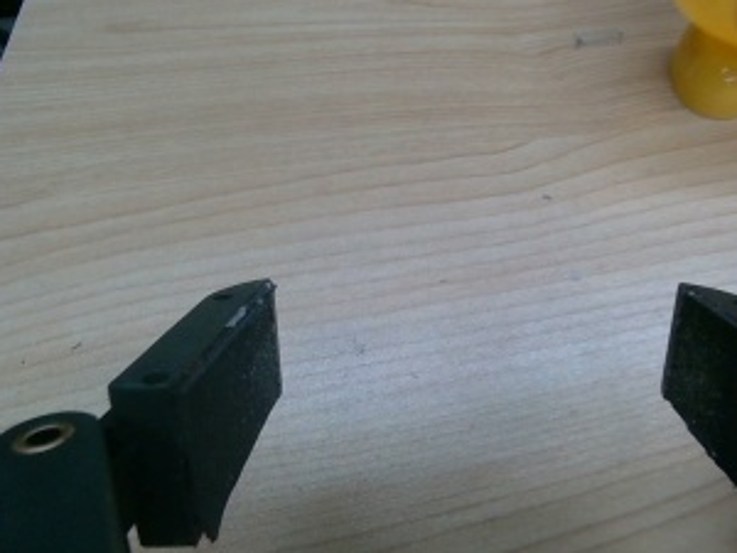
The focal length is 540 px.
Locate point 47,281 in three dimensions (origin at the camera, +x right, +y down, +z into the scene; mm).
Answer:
(-90, 1, 159)

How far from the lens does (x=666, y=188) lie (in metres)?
0.165

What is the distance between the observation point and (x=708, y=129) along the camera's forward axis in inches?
7.04

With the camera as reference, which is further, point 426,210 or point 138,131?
point 138,131

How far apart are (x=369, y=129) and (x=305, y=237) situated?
50 millimetres

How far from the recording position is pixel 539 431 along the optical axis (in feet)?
0.412

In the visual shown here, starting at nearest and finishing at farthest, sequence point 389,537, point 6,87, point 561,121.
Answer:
point 389,537
point 561,121
point 6,87

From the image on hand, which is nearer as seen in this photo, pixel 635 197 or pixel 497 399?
pixel 497 399

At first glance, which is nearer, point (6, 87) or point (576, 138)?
point (576, 138)

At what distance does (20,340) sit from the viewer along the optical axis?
14.9 centimetres

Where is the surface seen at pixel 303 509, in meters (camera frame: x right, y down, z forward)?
(-0.014, 0.052, 0.120)

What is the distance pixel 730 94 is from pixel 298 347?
6.73 inches

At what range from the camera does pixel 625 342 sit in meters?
0.137

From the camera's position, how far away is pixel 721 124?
0.591 feet

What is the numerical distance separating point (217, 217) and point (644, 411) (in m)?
0.133

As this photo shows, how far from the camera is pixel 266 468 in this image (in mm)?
126

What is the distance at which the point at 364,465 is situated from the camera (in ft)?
0.408

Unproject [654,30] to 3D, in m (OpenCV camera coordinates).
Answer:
(0.120, -0.103, 0.213)

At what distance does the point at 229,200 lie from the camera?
17.2 cm

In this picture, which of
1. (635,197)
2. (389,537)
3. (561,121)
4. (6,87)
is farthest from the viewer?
(6,87)

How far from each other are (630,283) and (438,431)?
0.071m

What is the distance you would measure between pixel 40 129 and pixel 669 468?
0.724 ft

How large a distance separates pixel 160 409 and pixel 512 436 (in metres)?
0.088
